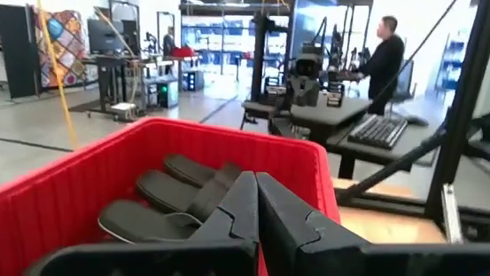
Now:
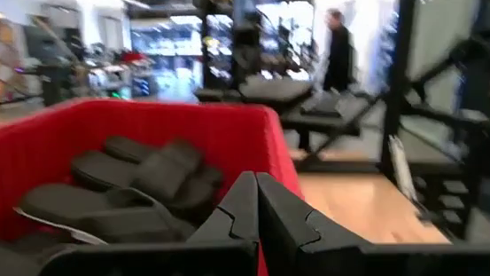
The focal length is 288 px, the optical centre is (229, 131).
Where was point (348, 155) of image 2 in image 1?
[395, 190]
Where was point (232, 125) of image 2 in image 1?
[282, 156]
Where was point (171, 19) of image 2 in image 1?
[224, 17]
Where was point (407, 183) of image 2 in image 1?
[454, 232]
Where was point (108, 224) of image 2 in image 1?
hidden
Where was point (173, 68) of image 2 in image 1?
[219, 64]
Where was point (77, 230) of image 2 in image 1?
hidden
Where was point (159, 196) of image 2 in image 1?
hidden
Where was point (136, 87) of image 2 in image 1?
[184, 81]
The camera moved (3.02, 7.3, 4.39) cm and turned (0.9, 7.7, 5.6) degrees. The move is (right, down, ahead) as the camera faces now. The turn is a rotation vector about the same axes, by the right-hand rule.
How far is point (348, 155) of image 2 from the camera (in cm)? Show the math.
Match in image 1: (395, 190)
Lens distortion: small
With the camera's turn undone = (395, 190) rotated by (-0.9, -7.7, -5.6) degrees = (352, 177)
Disparity in y = 177 - 155 = 22 px
Pixels from centre = 177 - 131 = 46 px
Depth = (focal length * move down - pixels from centre * move ahead) / disparity = (288 * 7.3 - 46 * 4.39) / 22 = (2102.4 - 201.94) / 22 = 1900.46 / 22 = 86.4 cm
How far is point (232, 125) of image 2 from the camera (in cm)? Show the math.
Match in image 1: (282, 156)
Lens distortion: small
With the camera's turn undone = (282, 156) rotated by (-0.9, -7.7, -5.6) degrees = (245, 157)
Disparity in y = 157 - 125 = 32 px
Pixels from centre = 157 - 131 = 26 px
Depth = (focal length * move down - pixels from centre * move ahead) / disparity = (288 * 7.3 - 26 * 4.39) / 32 = (2102.4 - 114.14) / 32 = 1988.26 / 32 = 62.1 cm
